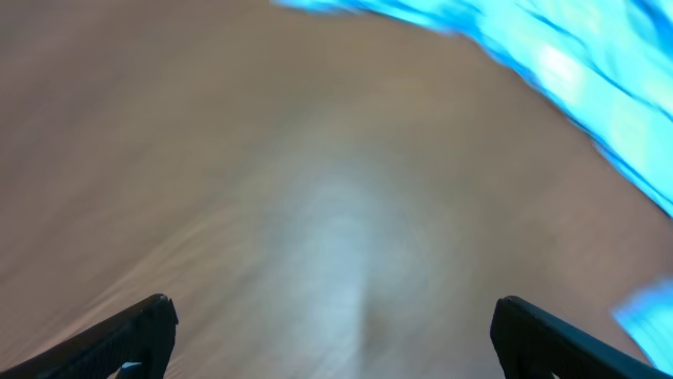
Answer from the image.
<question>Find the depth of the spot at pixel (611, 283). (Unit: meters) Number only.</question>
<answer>0.236</answer>
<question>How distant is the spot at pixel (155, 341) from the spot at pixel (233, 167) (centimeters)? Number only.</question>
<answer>23.3</answer>
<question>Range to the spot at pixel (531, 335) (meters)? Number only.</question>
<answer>0.078</answer>
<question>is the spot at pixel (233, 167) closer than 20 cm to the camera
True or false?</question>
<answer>False</answer>
